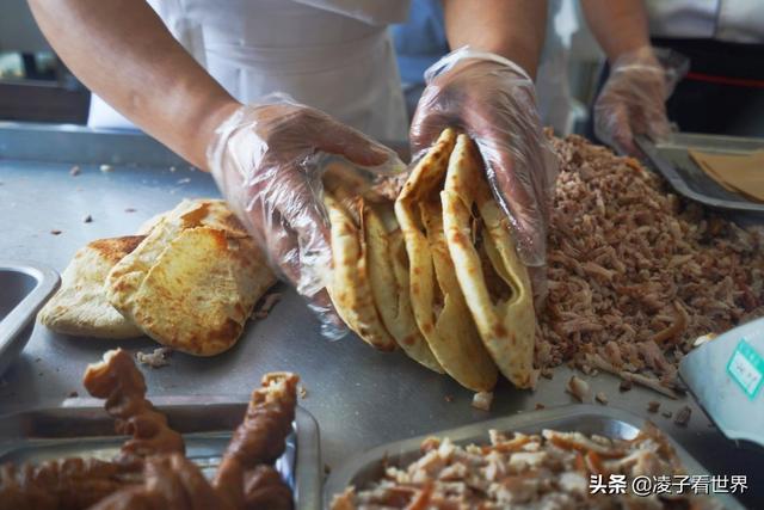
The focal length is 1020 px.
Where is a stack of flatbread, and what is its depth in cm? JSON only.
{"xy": [435, 270], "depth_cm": 56.6}
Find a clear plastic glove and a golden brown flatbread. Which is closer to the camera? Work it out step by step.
Clear plastic glove: at (497, 140), depth ≈ 64.0 cm
Golden brown flatbread: at (441, 275), depth ≈ 56.2 cm
Comparison: 56.2 < 64.0
Closer: golden brown flatbread
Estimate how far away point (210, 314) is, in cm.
61.3
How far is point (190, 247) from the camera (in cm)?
64.6
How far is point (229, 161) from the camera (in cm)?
64.5
